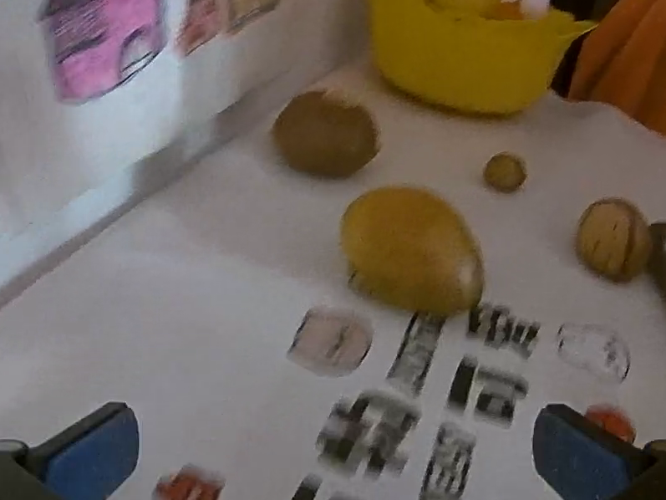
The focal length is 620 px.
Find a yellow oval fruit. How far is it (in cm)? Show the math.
Position in the image: (411, 250)
Edges: (340, 240), (481, 259)
Size in the image = √((481 - 340)² + (259 - 240)²) = 142 px
True size ≈ 6.5 cm
Depth = focal length · true size / size in the image = 620 · 6.5 / 142 = 28.4 cm
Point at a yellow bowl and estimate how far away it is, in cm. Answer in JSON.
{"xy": [457, 62], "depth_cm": 47.6}
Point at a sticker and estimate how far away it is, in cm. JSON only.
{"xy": [104, 1], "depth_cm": 24.5}
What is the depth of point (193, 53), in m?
0.32
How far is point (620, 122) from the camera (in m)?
0.60
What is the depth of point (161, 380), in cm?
23.3
